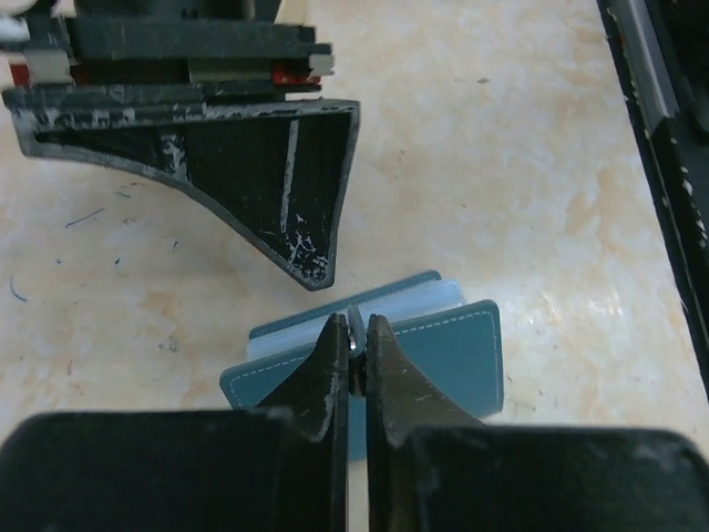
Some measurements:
Question: Distance of the point at x=261, y=82 relative to the point at x=357, y=498, in millimetres? Leave out the unit.
Answer: 125

Question: the depth at the point at x=261, y=82, in millimetres? Leave out the unit.
Answer: 154

Question: is the camera less than 500 mm away from the point at x=451, y=160
Answer: Yes

